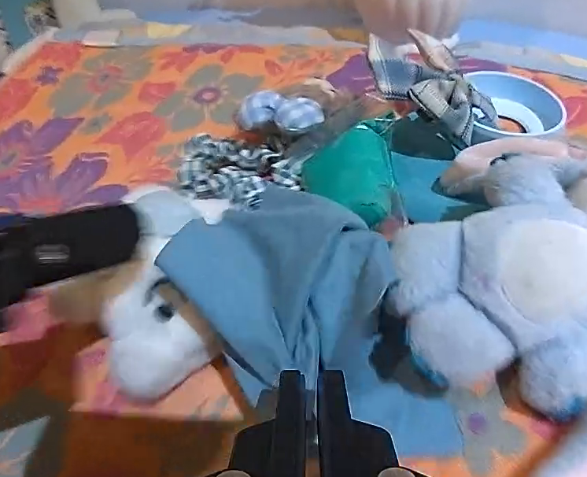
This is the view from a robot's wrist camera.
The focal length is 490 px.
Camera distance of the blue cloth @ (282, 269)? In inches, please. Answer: 6.1 in
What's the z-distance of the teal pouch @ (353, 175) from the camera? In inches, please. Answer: 7.2 in
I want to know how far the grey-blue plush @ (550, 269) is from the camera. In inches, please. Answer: 5.1 in
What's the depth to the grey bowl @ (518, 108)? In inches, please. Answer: 10.1 in
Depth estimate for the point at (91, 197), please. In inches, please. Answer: 9.7 in
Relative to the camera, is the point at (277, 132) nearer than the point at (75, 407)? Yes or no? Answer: no
